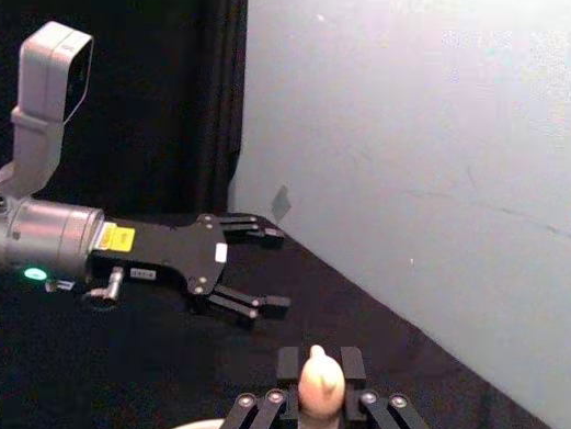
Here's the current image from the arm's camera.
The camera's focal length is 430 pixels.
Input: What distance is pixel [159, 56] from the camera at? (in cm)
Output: 85.2 centimeters.
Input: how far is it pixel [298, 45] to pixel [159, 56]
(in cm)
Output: 28.7 centimeters.
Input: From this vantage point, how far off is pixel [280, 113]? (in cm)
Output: 81.1 centimeters.
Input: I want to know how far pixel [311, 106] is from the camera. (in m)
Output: 0.722 meters.
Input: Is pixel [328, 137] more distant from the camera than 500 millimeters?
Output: Yes.
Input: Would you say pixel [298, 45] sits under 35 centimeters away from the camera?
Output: No.
